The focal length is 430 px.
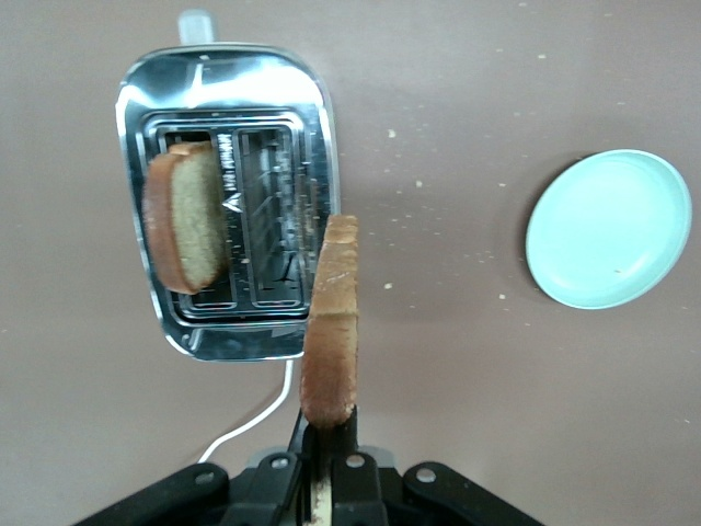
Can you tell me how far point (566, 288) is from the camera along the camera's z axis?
1.770ft

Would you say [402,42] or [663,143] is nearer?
[402,42]

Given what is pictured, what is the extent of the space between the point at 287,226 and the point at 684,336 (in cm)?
58.6

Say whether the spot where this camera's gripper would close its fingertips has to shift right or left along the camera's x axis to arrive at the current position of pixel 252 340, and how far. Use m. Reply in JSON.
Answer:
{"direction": "left", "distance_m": 0.075}

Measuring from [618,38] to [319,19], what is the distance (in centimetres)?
32.1

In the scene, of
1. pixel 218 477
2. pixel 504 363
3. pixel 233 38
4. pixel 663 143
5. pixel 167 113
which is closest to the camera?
pixel 218 477

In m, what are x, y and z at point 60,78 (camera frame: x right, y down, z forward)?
(-0.307, -0.198, 0.441)

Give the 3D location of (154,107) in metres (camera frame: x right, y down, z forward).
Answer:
(-0.136, -0.109, 0.288)

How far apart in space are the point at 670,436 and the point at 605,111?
0.509 meters

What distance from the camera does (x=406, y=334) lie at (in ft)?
1.851

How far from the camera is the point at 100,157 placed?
0.469 m

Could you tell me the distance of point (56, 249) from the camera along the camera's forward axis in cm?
50.2

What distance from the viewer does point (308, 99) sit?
0.293 metres

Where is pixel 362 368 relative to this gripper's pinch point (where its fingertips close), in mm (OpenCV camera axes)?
(21, 76, 416)

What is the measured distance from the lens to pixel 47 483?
62.3cm

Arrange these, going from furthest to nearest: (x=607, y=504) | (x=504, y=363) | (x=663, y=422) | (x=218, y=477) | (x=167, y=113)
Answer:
(x=607, y=504) > (x=663, y=422) > (x=504, y=363) > (x=167, y=113) > (x=218, y=477)

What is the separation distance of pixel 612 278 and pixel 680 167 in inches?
5.99

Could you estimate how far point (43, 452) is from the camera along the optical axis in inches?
23.73

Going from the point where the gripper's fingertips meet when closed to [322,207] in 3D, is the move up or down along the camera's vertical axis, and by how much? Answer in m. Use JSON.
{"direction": "up", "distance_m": 0.107}

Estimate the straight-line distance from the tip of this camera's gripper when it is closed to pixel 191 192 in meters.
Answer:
0.204

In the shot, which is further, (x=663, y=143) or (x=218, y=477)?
(x=663, y=143)

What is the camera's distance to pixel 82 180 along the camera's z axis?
1.562 ft

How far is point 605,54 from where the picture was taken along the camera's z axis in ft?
1.501

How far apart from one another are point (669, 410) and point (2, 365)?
3.084ft

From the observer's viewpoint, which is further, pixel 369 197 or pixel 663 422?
pixel 663 422

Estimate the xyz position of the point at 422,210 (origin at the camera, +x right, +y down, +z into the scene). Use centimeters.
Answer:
(8.1, -6.8, 50.8)

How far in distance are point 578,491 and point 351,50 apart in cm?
73.1
